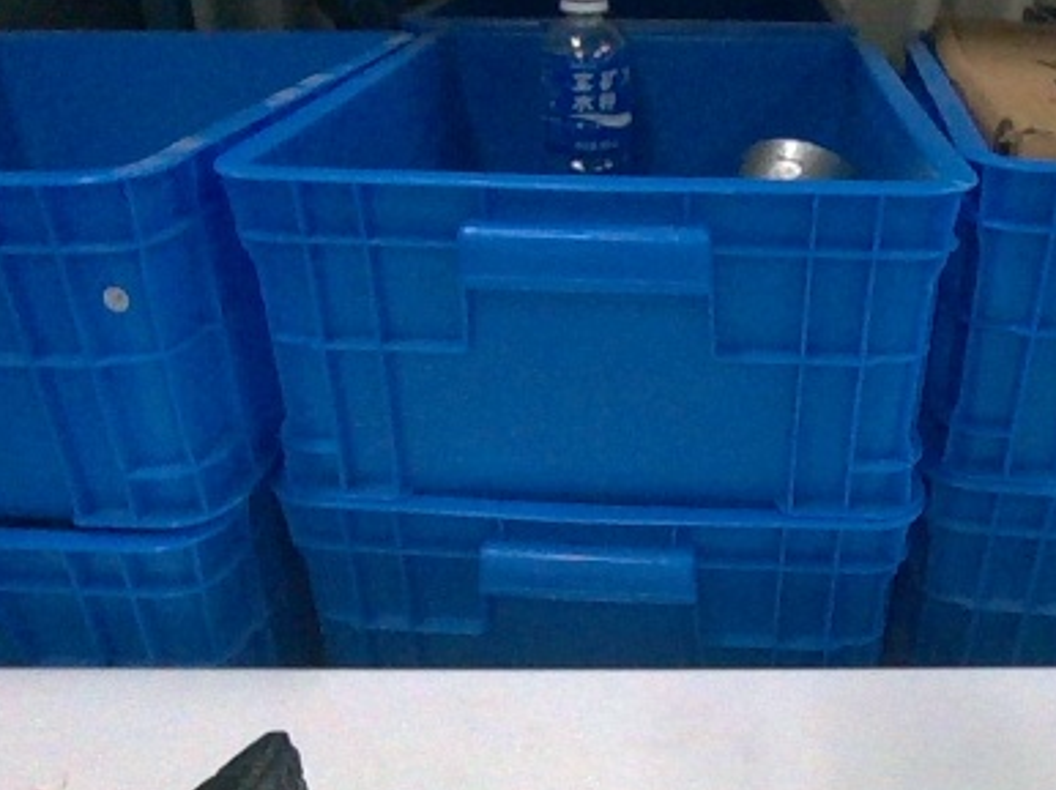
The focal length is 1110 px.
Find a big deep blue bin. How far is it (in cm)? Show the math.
Location: (682, 332)
Edge pixels: (257, 265), (938, 271)
Span in the image = √((938 - 257)² + (271 - 265)²) = 681 px
Physical span ≈ 28.7 cm
Distance from the camera = focal length × physical span / span in the image = 1110 × 28.7 / 681 = 46.8 cm
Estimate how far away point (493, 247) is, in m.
0.443
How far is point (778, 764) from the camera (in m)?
0.453
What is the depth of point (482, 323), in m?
0.478
